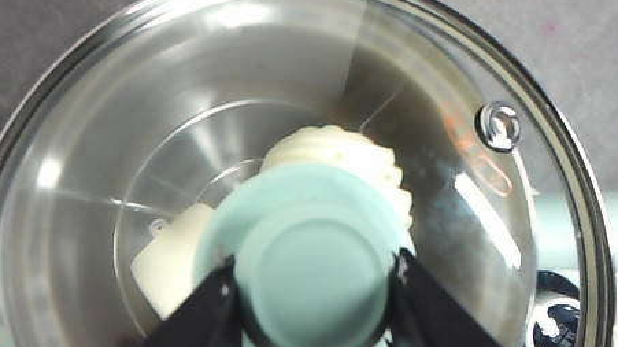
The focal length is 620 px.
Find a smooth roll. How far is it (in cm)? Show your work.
Position in the image: (171, 259)
Opposite edges: (146, 298), (210, 207)
Size in the image = √((210 - 146)² + (298 - 207)²) = 111 px
Real size ≈ 3.3 cm
Depth = focal length · real size / size in the image = 620 · 3.3 / 111 = 18.4 cm
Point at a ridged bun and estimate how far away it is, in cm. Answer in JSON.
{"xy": [340, 154], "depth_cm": 18.2}
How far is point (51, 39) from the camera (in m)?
0.32
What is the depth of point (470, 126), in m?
0.17
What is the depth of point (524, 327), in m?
0.17
